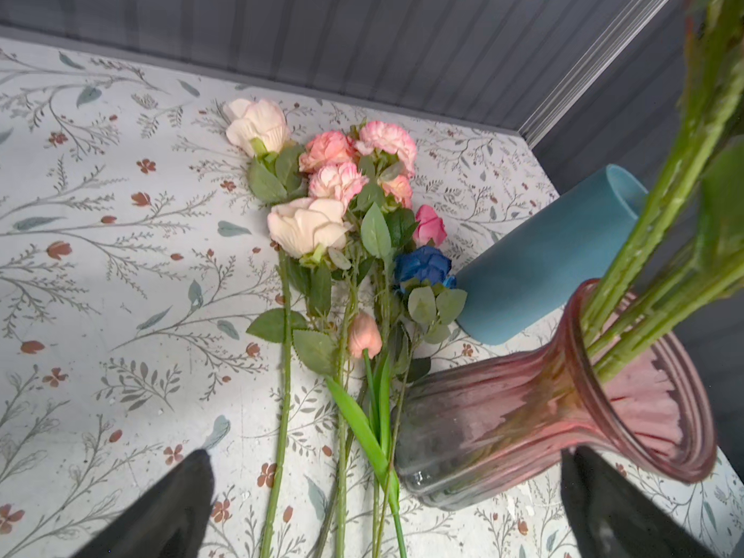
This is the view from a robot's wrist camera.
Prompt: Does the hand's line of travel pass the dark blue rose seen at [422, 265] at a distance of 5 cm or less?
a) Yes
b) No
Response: b

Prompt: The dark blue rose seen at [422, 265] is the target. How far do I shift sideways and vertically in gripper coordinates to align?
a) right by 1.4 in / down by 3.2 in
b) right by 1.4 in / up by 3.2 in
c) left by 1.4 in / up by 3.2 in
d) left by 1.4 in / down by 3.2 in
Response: a

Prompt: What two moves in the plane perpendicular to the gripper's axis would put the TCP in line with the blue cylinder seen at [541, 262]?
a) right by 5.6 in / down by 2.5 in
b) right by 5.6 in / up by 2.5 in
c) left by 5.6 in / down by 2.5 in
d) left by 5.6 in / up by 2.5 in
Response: a

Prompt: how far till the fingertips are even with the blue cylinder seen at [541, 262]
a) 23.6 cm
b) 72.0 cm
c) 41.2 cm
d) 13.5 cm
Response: a

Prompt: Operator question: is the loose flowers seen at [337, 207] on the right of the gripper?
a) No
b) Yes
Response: a

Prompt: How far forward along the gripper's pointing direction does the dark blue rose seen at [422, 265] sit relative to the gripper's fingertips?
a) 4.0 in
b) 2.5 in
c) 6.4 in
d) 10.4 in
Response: d

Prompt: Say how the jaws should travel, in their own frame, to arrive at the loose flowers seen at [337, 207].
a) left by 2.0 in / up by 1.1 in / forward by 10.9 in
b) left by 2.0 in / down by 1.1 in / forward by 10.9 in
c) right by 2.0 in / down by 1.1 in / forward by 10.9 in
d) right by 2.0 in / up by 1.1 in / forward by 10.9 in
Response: b

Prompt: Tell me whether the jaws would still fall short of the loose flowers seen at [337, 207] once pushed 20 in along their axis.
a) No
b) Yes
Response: a

